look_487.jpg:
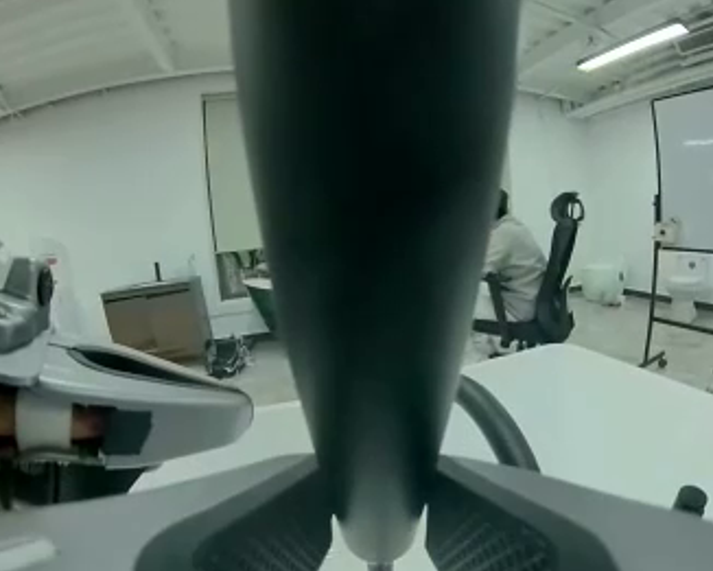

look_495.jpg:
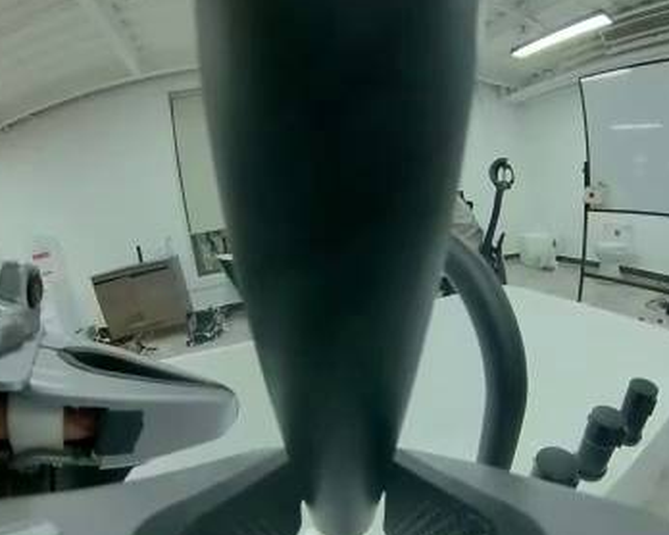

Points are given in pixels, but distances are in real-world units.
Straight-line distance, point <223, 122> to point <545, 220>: 15.3 feet.
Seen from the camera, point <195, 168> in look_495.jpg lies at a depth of 9.6 feet.
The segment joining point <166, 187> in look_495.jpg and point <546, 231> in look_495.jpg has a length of 15.7 feet.
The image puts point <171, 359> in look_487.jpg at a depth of 8.3 feet.
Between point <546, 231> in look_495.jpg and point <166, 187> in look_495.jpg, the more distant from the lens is point <546, 231> in look_495.jpg.
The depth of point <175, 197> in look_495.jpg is 9.3 feet.
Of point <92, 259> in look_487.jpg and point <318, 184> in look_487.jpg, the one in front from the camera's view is point <318, 184> in look_487.jpg.
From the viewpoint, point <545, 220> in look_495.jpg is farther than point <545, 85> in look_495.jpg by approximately 2.2 feet.
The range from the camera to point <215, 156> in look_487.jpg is 9.7 feet.
